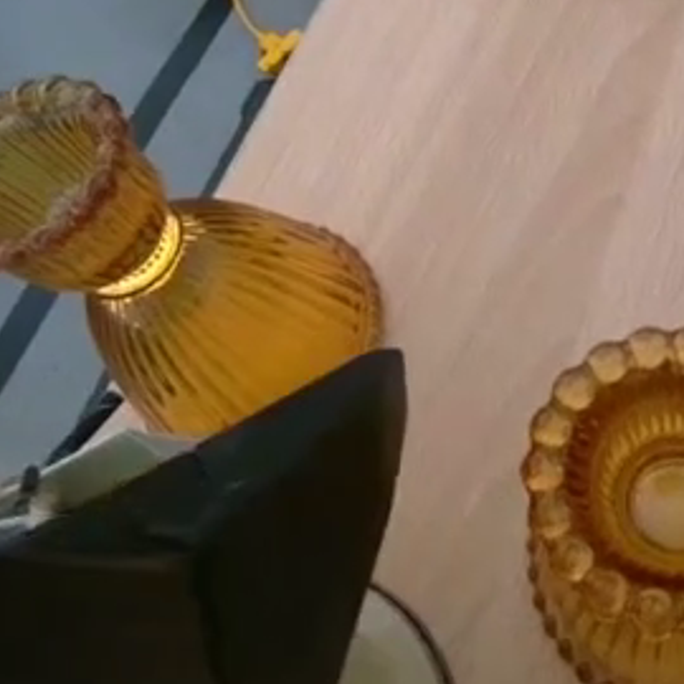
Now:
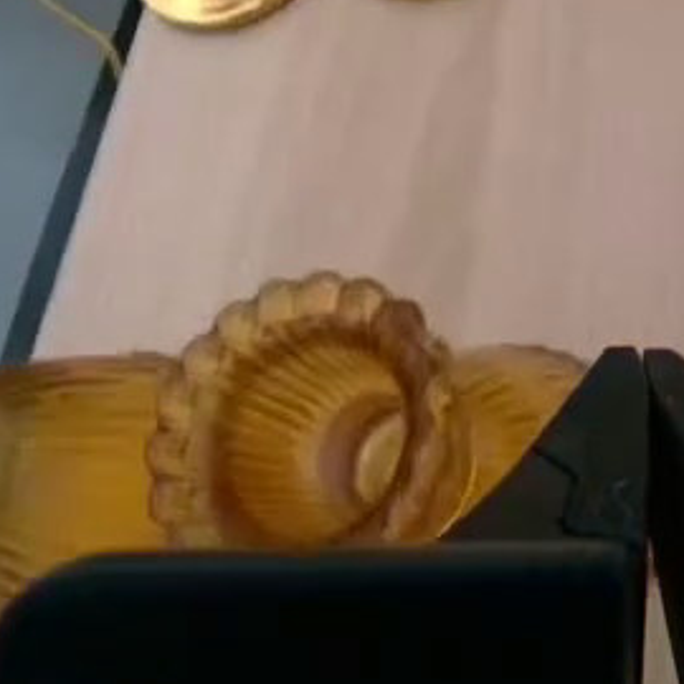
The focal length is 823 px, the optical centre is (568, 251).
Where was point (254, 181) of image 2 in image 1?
[433, 102]
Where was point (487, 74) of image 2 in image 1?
[662, 57]
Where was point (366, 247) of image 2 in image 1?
[523, 188]
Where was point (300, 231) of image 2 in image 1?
[467, 155]
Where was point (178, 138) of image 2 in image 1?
[370, 49]
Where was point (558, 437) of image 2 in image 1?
on the gripper
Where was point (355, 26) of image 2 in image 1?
out of view
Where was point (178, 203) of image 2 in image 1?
[360, 106]
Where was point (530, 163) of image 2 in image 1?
out of view
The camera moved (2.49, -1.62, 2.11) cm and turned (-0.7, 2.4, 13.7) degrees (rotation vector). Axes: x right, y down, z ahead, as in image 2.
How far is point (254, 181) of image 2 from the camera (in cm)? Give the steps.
Same point in image 1: (433, 102)
Lens distortion: small
Corrected for the turn = (433, 102) rotated by (0.7, -2.4, -13.7) degrees = (364, 131)
Shift in x = 364 - 254 = 110 px
Pixels from centre = 364 - 568 = -204 px
Depth = (focal length · move right - pixels from centre · move ahead) / shift = (823 · 2.49 - (-204) · 2.11) / 110 = (2049.27 - (-430.44)) / 110 = 2479.71 / 110 = 22.5 cm
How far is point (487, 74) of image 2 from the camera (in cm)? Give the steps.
Same point in image 1: (662, 57)
Lens distortion: small
Corrected for the turn = (662, 57) rotated by (0.7, -2.4, -13.7) degrees = (578, 34)
Shift in x = 578 - 487 = 91 px
Pixels from centre = 578 - 568 = 10 px
Depth = (focal length · move right - pixels from centre · move ahead) / shift = (823 · 2.49 - 10 · 2.11) / 91 = (2049.27 - 21.1) / 91 = 2028.17 / 91 = 22.3 cm
